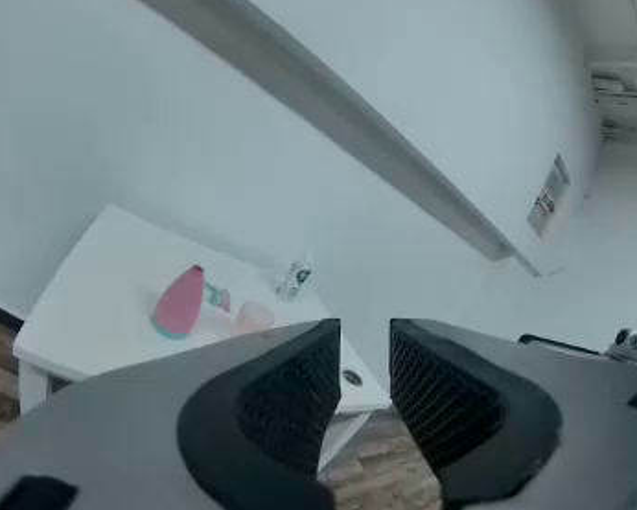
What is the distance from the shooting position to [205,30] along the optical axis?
2.224 feet

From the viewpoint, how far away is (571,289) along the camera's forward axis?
1.79 metres

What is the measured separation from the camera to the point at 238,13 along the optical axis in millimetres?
675

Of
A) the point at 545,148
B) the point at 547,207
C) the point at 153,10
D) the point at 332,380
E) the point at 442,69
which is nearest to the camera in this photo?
the point at 332,380

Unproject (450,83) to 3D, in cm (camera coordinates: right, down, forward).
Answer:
(52.2, -67.5, 88.8)

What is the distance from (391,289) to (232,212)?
36.00 inches

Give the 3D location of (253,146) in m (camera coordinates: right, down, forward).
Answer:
(-0.236, -0.366, 0.912)

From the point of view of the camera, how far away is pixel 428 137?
964 mm

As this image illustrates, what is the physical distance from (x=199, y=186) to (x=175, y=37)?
1.615ft

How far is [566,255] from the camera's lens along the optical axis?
1.87 m

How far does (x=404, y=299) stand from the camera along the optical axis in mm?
1558

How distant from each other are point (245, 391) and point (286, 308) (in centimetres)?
86.6

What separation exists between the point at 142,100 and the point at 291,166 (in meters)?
0.55

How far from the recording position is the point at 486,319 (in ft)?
6.94

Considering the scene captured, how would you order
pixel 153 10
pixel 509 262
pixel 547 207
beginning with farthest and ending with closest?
pixel 509 262 → pixel 547 207 → pixel 153 10

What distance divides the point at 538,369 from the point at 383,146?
1.15 metres

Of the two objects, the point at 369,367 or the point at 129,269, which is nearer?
the point at 129,269

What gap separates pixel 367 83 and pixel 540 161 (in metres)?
1.36

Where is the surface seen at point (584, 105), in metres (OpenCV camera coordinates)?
(2.030, -1.041, 1.327)

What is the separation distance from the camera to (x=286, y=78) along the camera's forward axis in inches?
32.77

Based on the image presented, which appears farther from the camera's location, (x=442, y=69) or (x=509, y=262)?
(x=509, y=262)

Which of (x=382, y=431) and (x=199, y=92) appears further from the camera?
(x=382, y=431)

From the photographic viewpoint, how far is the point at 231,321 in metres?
0.71
